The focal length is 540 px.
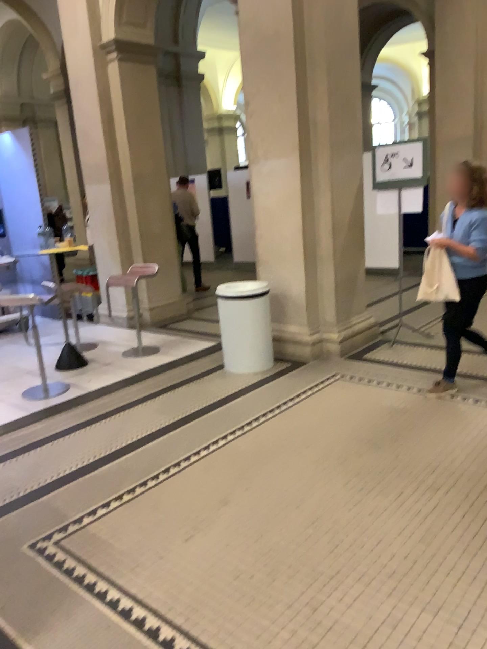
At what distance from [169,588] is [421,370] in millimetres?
2893

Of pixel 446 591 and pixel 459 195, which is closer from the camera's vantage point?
pixel 446 591

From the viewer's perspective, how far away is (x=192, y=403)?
4055 mm

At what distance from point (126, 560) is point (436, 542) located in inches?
51.8

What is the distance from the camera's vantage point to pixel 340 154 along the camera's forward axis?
4637 millimetres

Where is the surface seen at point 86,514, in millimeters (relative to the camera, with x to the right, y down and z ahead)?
(-788, 957, 2699)

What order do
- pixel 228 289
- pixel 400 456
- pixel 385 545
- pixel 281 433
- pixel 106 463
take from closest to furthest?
pixel 385 545
pixel 400 456
pixel 106 463
pixel 281 433
pixel 228 289

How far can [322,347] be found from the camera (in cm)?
489

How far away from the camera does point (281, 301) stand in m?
4.96

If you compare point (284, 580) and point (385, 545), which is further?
point (385, 545)

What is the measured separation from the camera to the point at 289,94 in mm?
4414

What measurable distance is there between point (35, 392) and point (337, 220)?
292 cm

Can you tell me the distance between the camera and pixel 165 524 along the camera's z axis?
256 centimetres

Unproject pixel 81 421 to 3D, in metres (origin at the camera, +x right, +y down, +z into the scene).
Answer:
(-1.17, 0.70, 3.87)

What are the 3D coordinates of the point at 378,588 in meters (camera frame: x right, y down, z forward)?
(0.51, 1.01, 2.06)

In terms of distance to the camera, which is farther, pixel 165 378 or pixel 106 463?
pixel 165 378

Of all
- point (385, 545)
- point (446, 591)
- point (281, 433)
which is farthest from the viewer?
point (281, 433)

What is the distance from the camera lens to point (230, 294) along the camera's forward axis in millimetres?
4508

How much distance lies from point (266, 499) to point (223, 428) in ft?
3.01

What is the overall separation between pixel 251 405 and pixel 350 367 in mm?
1067

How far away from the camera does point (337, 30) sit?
441 cm

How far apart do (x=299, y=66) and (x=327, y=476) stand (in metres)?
3.24

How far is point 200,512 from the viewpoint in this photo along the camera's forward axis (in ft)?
8.66
